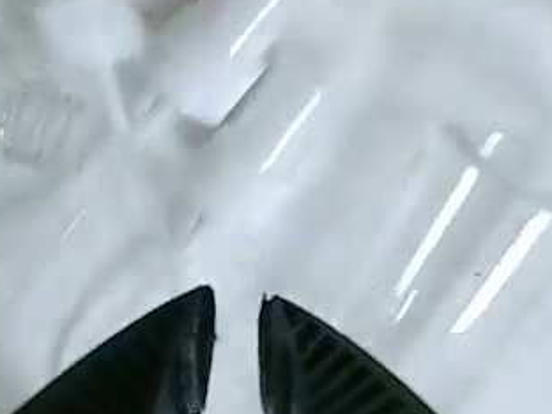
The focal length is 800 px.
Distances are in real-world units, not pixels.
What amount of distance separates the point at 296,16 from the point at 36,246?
97 mm

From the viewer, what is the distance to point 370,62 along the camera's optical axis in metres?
0.19

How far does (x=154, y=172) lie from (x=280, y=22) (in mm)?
51

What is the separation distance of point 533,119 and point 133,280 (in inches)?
4.47

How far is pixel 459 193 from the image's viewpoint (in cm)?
20.0

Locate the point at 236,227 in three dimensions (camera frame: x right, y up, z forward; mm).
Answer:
(-11, -5, 210)

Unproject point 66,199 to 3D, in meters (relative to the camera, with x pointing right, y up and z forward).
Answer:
(-0.056, 0.002, 0.214)

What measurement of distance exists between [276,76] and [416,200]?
0.154 ft

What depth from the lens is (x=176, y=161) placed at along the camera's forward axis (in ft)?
0.67

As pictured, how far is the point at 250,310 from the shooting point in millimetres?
222

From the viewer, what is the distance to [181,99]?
197mm

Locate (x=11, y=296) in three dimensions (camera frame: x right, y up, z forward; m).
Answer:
(-0.077, -0.026, 0.230)

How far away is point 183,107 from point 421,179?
0.203 ft

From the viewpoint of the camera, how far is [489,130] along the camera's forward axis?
0.629 ft

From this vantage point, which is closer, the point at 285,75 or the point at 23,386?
the point at 285,75

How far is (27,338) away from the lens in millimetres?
237

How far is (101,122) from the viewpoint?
203 millimetres

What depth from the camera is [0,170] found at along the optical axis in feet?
0.70

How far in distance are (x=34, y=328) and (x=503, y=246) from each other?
13.6cm
